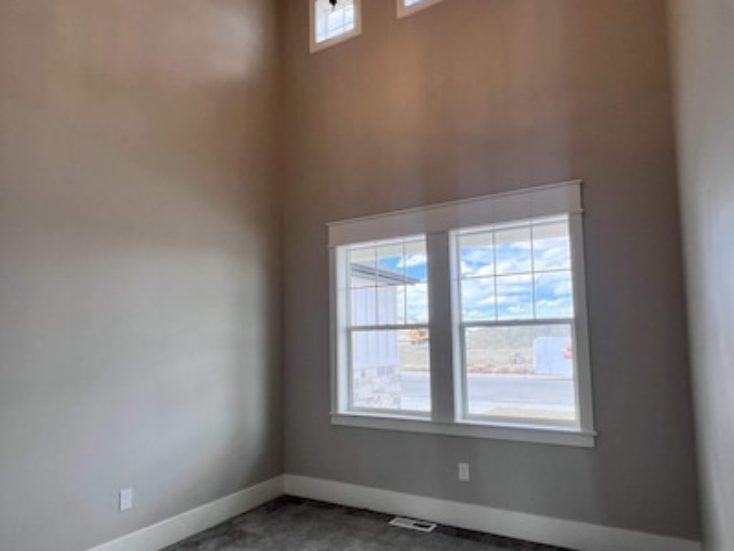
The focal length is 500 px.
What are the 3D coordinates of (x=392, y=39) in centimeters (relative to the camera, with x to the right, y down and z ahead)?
(22, -192, 424)

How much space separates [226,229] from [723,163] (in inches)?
132

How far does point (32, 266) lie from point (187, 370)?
1230 millimetres

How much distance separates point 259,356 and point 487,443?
200 cm

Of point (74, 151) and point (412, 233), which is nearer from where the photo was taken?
point (74, 151)

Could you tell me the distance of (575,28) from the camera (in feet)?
11.4

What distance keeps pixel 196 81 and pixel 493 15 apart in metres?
2.27

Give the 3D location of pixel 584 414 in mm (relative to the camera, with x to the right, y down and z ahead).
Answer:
(1412, 907, 3163)

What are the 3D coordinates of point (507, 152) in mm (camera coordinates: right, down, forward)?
(1011, -863, 3626)

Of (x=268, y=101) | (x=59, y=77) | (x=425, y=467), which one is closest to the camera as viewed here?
(x=59, y=77)

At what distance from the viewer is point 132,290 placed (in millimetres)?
3313

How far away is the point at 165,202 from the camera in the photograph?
3585mm

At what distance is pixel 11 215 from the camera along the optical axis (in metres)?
2.75

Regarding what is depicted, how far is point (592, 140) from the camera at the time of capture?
3331 millimetres

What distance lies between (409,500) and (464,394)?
0.92m

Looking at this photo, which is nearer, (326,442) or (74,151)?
(74,151)

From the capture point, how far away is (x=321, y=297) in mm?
4346

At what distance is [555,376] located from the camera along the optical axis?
11.0 ft

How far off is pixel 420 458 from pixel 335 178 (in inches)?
95.0

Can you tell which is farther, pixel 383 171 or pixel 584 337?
pixel 383 171

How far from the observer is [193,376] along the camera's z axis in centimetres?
365

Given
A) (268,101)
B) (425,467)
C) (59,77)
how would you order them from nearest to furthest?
(59,77) → (425,467) → (268,101)

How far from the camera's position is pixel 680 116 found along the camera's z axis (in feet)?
8.69
